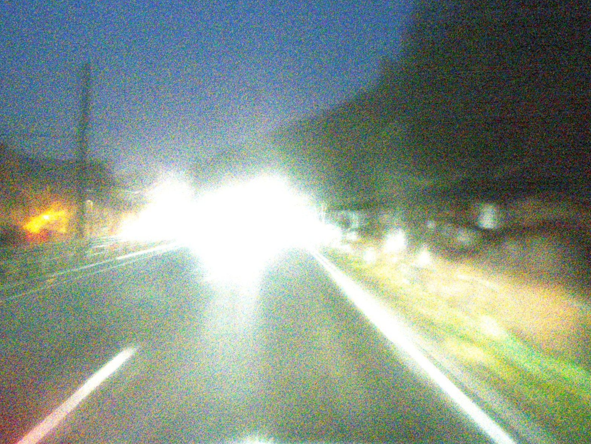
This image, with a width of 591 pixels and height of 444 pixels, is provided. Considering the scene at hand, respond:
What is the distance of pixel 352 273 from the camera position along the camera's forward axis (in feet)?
53.5

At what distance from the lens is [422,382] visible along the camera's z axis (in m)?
6.07

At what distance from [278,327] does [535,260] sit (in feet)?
12.1

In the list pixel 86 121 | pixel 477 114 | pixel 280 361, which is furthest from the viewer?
pixel 86 121

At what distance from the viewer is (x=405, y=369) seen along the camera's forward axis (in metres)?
6.43

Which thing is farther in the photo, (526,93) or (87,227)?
(87,227)

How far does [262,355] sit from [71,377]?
2.12m

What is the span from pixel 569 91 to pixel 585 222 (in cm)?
1107

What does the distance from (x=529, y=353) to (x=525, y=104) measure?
43.2 feet

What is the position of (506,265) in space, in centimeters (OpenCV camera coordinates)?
(271, 53, 781)

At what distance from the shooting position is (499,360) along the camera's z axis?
20.7ft

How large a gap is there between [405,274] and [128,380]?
8.74 meters

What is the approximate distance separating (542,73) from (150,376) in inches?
579

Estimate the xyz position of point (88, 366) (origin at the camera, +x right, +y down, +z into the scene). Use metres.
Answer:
(-2.17, 1.45, 6.39)

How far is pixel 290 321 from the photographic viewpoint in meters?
9.16

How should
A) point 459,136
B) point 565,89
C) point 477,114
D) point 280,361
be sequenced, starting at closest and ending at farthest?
point 280,361 → point 565,89 → point 477,114 → point 459,136

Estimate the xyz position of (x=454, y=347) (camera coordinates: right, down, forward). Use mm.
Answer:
(1809, 1359, 6927)

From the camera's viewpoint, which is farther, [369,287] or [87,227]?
[87,227]

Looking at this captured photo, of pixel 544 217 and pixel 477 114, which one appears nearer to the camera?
pixel 544 217

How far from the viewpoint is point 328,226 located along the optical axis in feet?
114

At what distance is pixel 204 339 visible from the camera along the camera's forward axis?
7727 millimetres

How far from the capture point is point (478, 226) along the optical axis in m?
9.56

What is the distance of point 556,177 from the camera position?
1307 cm
